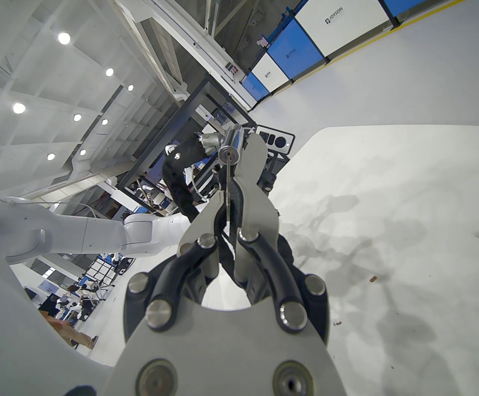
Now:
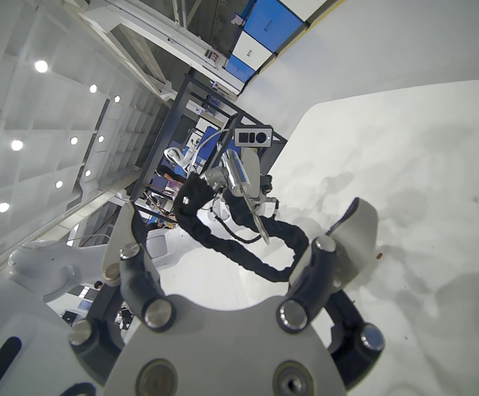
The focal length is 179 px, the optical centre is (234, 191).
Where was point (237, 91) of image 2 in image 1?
[248, 107]
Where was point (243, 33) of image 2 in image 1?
[266, 54]
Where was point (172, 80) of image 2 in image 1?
[188, 82]
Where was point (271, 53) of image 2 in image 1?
[287, 79]
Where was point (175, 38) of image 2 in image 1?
[201, 44]
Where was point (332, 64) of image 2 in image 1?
[343, 100]
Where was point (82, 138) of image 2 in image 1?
[85, 117]
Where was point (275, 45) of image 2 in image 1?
[293, 73]
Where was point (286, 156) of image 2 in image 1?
[289, 172]
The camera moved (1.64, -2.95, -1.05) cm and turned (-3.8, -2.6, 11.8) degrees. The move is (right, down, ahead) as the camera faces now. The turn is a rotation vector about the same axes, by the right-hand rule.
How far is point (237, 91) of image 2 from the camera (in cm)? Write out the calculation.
Match in image 1: (248, 107)
Lens distortion: small
With the camera's turn undone = (248, 107) rotated by (3.8, 2.6, -11.8) degrees = (237, 90)
Disparity in y = 90 - 91 = -1 px, too small to triangulate
Depth ≈ 504.6 cm
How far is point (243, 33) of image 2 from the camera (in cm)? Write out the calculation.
Match in image 1: (266, 54)
Lens distortion: too large to triangulate
Depth ≈ 401.5 cm
